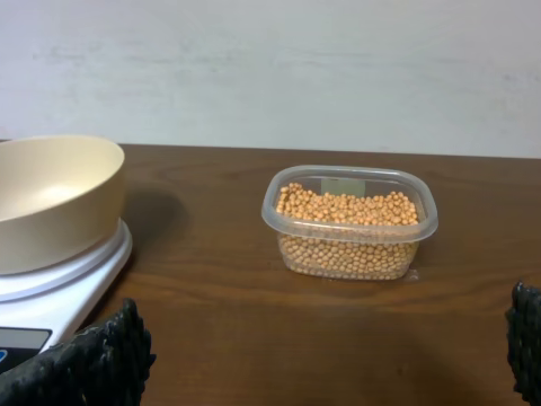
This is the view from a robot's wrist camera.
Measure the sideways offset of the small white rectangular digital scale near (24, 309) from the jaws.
9.1 inches left
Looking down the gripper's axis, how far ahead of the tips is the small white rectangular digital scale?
5.8 inches
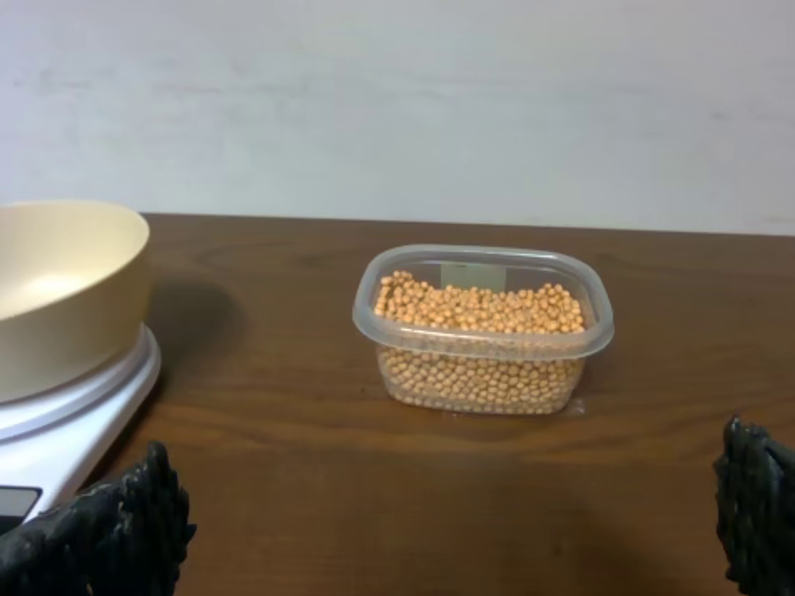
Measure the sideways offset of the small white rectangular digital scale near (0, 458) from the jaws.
9.1 inches left
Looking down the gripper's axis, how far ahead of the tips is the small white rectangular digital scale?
5.8 inches
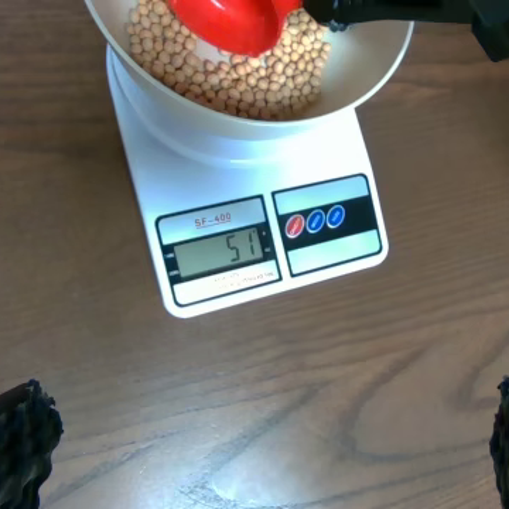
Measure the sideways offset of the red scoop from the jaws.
0.8 inches left
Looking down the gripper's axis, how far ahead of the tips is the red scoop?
7.8 inches
